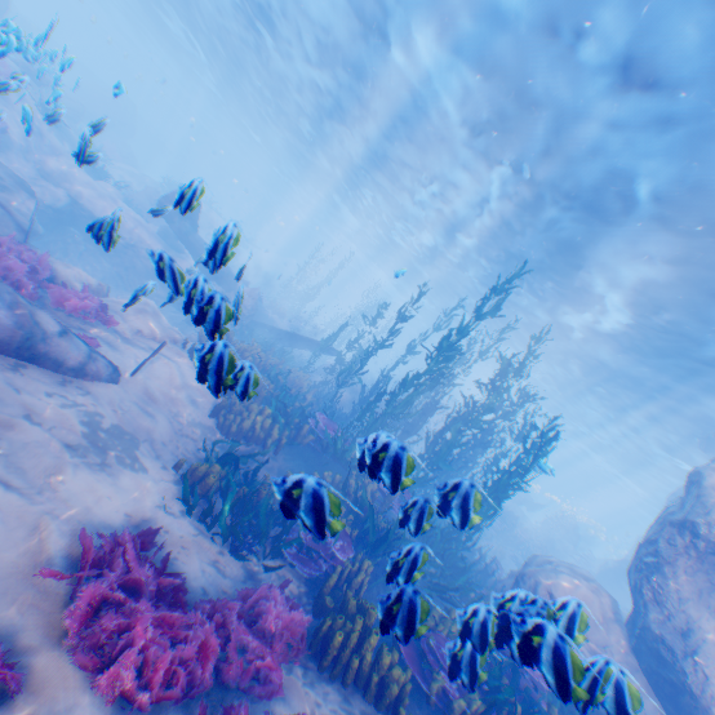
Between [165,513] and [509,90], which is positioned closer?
[165,513]

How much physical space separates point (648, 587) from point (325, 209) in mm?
48431

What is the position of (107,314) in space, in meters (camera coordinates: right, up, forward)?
(-5.87, 1.04, 9.81)

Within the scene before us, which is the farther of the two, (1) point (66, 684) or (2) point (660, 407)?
(2) point (660, 407)

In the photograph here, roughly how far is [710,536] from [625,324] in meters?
11.8

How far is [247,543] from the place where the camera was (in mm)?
6772

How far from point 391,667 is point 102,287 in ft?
36.4

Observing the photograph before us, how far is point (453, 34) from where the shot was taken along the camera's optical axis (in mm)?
12384

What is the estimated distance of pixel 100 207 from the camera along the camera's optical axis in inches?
729

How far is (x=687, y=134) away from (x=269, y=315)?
783 inches

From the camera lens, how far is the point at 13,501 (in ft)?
15.4

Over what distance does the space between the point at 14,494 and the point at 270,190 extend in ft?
256

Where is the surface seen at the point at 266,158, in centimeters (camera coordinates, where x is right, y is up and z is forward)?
(-1156, 2552, 5207)

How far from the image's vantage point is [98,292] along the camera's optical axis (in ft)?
36.8

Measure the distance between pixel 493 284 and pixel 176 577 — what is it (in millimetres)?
26510

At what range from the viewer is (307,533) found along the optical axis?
25.0 ft

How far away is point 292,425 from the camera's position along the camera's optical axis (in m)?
11.2

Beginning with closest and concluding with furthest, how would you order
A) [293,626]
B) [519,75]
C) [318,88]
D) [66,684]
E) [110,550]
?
[66,684]
[110,550]
[293,626]
[519,75]
[318,88]

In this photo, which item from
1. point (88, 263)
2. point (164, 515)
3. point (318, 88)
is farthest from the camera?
point (318, 88)

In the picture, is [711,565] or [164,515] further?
[711,565]

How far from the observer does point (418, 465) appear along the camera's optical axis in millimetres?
12116

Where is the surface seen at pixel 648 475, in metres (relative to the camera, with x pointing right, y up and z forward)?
(27.12, -10.92, 38.30)

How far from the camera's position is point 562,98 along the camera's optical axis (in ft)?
37.2
